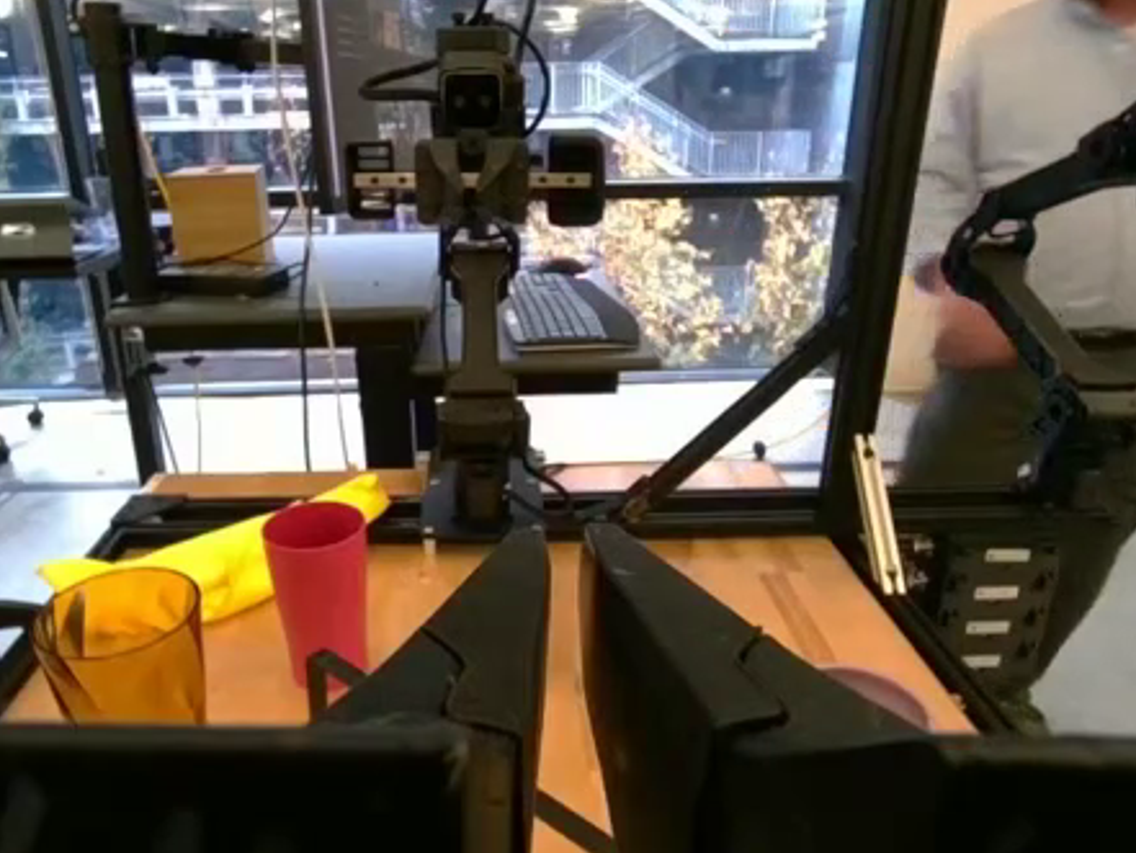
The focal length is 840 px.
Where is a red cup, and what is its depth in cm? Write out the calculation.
Location: (318, 529)
Opposite edges: (276, 599), (364, 580)
Size in pixels = sqrt((364 - 276)^2 + (599 - 580)^2) = 90 px
Physical size ≈ 6.5 cm
Distance = focal length * physical size / size in pixels = 840 * 6.5 / 90 = 60.7 cm
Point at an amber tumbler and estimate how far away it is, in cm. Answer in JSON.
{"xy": [96, 671], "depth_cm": 45.3}
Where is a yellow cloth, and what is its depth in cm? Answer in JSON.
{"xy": [220, 555], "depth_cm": 76.2}
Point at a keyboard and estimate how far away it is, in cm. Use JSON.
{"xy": [565, 318], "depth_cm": 134.9}
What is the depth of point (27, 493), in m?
3.04
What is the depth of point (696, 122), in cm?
332.7
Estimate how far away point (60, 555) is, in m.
2.65
